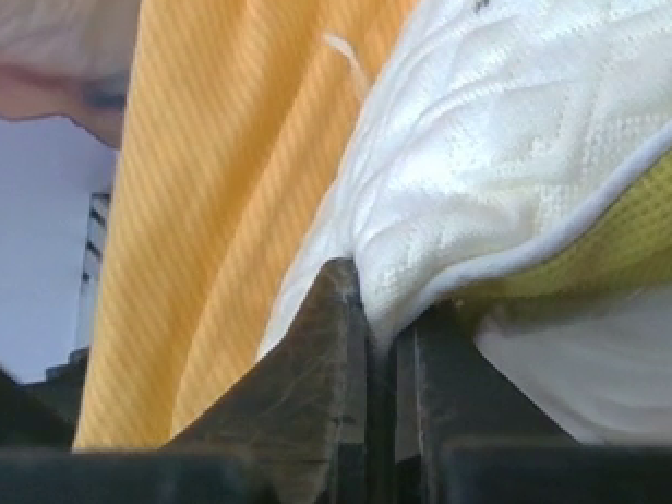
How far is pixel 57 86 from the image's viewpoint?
0.615 metres

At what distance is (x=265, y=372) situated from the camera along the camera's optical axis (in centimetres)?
10.2

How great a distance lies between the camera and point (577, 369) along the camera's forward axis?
0.137 metres

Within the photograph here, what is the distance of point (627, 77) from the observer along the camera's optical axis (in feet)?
0.359

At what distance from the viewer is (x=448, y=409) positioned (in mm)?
90

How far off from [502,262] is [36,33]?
49.1 cm

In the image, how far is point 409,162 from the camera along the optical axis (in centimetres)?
12.7

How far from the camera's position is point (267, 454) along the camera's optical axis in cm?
8.0

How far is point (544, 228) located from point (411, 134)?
27 millimetres

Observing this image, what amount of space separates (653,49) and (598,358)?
0.049 meters

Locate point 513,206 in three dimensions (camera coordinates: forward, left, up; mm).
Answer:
(114, -22, 6)

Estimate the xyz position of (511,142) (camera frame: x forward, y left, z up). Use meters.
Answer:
(0.116, -0.022, 0.014)

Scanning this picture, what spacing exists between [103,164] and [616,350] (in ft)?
2.450

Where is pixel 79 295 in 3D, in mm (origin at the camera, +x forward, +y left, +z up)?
(874, 228, -38)

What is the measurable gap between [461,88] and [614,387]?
5.1 cm

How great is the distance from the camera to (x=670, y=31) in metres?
0.107

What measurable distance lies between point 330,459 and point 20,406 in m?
0.168

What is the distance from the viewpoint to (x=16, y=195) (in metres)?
0.807
